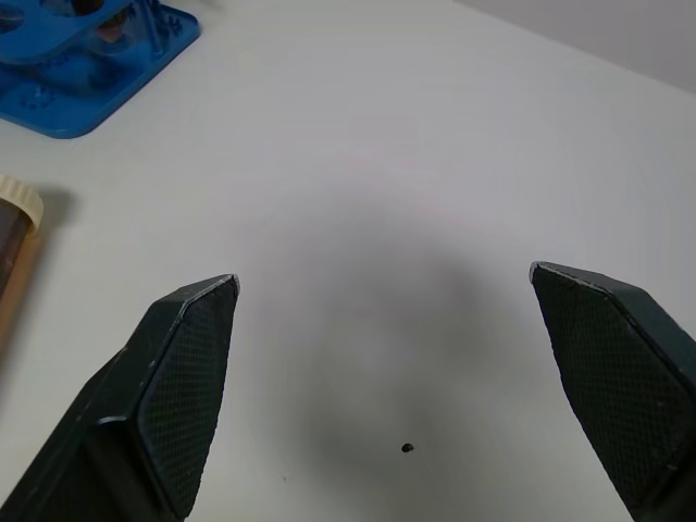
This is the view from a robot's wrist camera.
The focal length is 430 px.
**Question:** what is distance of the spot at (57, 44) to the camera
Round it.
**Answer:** approximately 21 cm

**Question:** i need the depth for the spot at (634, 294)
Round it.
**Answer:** approximately 7 cm

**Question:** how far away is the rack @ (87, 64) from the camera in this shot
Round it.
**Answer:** approximately 25 cm

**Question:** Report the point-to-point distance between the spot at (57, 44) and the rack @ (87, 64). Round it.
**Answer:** approximately 4 cm

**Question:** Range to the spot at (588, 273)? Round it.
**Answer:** approximately 9 cm

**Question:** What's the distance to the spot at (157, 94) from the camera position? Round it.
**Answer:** approximately 26 cm

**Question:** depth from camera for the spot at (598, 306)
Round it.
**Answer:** approximately 8 cm

